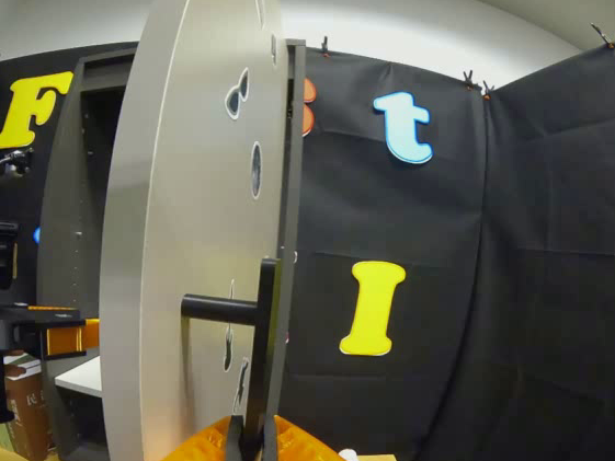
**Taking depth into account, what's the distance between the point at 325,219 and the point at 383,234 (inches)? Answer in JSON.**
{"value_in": 5.8}

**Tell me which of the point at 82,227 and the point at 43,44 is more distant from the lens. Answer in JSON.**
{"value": "point at 43,44"}

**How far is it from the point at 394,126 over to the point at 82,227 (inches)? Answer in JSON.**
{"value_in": 29.7}

